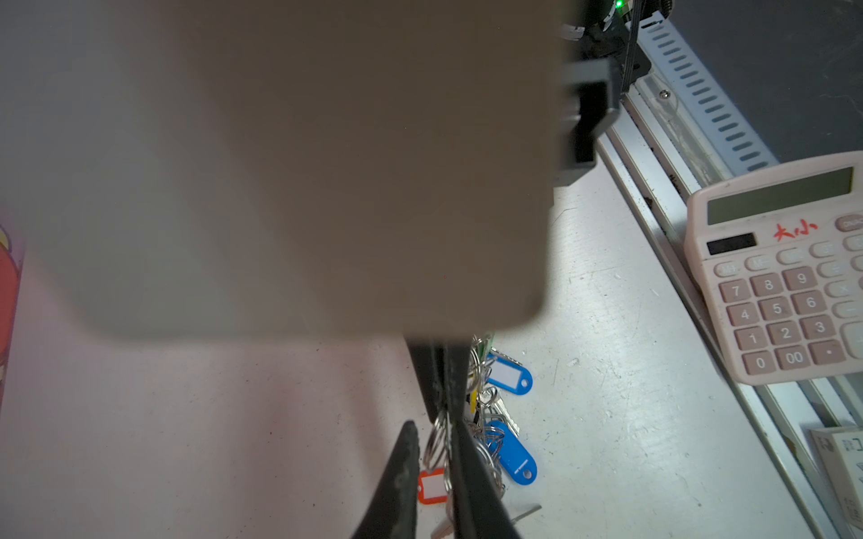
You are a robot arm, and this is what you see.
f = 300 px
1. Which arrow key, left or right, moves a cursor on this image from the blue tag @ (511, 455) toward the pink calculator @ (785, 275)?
Right
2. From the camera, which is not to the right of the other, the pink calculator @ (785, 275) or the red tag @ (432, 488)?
The red tag
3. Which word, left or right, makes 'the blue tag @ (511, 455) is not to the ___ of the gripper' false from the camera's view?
Right
